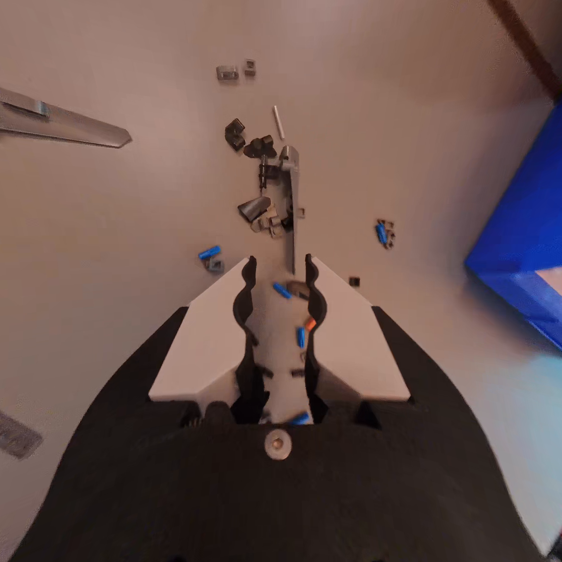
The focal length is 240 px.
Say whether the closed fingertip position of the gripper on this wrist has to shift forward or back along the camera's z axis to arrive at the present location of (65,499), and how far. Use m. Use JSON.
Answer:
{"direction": "back", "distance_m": 0.108}

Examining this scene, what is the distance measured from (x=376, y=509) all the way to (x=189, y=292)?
0.517 ft

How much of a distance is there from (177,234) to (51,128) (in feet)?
0.320

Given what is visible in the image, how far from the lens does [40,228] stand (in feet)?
0.496

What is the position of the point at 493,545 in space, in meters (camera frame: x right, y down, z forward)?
(0.034, 0.042, 0.038)

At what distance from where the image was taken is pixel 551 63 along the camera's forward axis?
0.754ft

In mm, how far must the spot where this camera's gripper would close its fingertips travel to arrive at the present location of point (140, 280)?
100

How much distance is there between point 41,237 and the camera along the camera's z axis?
0.497 feet

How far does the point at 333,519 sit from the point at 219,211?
17.1 cm

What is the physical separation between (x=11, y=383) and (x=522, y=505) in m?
0.459

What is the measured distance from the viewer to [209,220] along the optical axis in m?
0.172

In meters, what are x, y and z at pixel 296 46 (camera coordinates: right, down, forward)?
(0.012, -0.179, 0.180)

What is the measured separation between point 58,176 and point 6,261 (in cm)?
6.2

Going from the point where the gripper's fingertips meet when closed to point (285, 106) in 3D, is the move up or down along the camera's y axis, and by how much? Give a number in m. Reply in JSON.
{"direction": "up", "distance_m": 0.118}

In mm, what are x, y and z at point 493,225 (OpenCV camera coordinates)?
(190, -50, 210)

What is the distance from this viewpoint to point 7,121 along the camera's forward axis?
14.5 centimetres

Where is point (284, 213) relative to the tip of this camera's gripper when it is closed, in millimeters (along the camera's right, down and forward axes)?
(3, -37, 31)

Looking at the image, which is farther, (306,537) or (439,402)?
(439,402)

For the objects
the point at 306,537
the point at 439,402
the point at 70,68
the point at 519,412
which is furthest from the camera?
the point at 519,412

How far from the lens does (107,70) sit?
0.510 feet

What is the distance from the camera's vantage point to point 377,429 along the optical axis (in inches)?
2.21

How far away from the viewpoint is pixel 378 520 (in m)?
0.040

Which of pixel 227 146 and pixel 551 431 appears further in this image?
pixel 551 431

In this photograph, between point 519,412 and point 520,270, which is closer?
point 520,270

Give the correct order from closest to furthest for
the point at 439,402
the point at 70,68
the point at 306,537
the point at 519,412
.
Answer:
the point at 306,537, the point at 439,402, the point at 70,68, the point at 519,412

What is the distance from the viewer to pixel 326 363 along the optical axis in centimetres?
7.1

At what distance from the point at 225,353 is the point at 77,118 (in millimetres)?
188
